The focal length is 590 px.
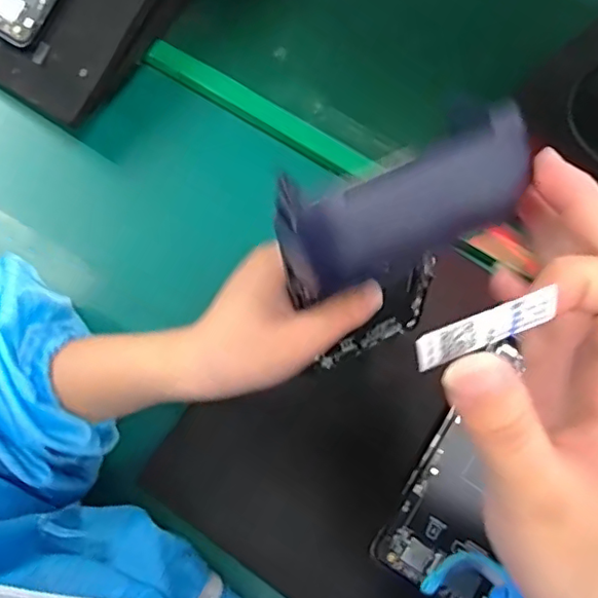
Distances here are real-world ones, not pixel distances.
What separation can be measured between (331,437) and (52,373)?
0.560ft

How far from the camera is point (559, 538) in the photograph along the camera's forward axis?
0.510ft

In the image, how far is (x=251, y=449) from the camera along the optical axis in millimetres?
381

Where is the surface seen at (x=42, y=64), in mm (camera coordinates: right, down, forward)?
(-178, -163, 407)

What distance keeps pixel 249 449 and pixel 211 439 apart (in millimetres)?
26

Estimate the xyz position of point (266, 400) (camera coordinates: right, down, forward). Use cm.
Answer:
(-2.1, 6.6, 38.3)

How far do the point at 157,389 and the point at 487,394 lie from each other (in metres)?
0.193

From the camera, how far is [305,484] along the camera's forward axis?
0.374m

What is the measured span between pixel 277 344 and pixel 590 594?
0.507 feet

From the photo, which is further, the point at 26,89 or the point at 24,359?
the point at 26,89

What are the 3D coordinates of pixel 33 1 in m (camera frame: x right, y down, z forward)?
(-0.182, -0.204, 0.402)

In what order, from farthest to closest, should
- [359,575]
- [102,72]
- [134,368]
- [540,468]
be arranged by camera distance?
[102,72] > [359,575] > [134,368] > [540,468]

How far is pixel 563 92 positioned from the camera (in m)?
0.400

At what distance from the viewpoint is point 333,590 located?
36.0cm

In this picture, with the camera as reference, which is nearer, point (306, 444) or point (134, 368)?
point (134, 368)

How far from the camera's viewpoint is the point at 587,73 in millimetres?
396

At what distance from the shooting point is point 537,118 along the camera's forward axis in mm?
405

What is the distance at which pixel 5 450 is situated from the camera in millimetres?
308

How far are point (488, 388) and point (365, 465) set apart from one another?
0.240 metres

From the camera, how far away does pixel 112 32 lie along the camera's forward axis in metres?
0.392

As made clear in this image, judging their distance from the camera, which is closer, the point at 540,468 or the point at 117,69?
the point at 540,468

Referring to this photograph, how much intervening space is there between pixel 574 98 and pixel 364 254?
300 millimetres

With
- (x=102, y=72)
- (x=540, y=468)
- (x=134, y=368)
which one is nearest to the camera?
(x=540, y=468)
